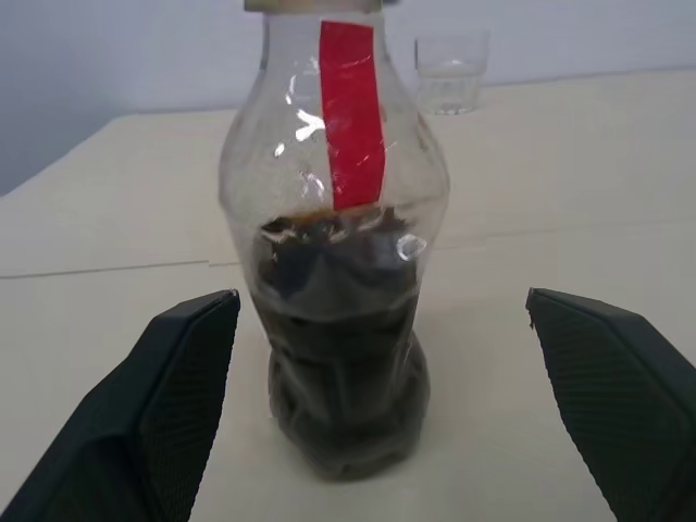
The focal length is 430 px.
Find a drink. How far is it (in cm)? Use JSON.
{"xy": [377, 392], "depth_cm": 12.4}
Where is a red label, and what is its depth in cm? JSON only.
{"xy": [346, 46], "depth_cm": 8.3}
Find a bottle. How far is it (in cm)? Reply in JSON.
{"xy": [334, 182], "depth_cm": 8.8}
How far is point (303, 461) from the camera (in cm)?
15.2
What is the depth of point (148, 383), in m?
0.061
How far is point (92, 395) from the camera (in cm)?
6.1
